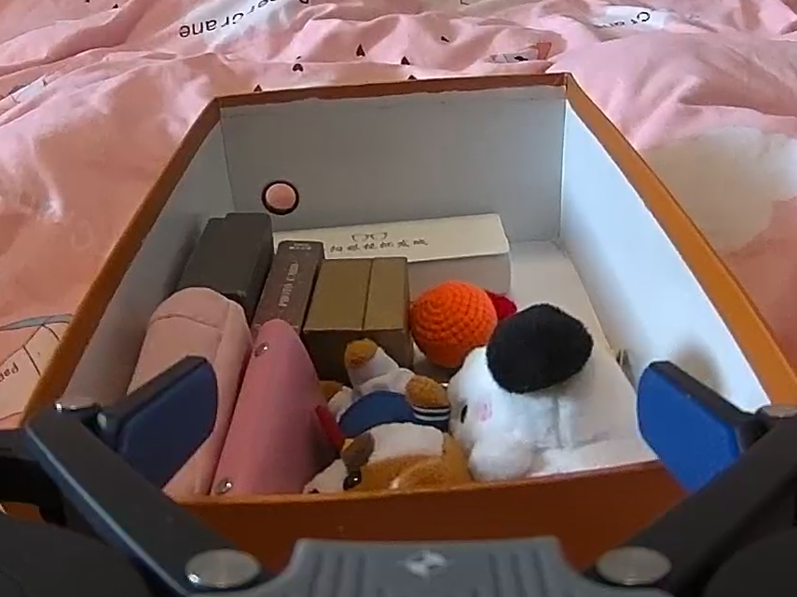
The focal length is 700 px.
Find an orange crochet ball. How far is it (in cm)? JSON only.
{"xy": [454, 319], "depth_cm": 32.9}
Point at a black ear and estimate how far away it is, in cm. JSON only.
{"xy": [537, 348], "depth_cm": 22.2}
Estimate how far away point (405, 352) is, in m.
0.30
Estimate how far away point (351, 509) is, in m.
0.14
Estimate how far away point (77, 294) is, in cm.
38.4
